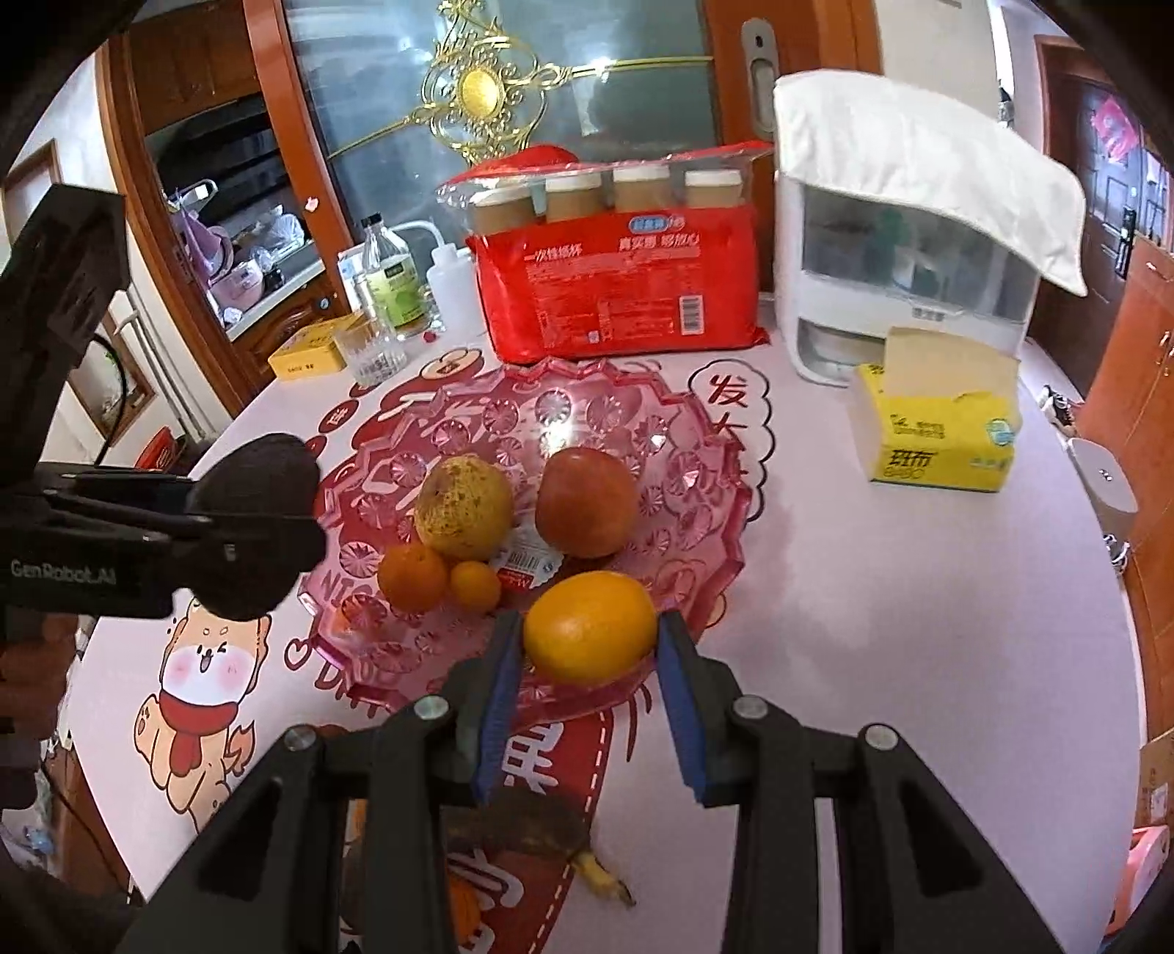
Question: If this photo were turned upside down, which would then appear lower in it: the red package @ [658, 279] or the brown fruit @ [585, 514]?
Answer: the red package

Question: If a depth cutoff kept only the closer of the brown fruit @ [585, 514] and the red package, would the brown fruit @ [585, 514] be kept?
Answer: yes

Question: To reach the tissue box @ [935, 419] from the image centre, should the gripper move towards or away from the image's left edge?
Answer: away from

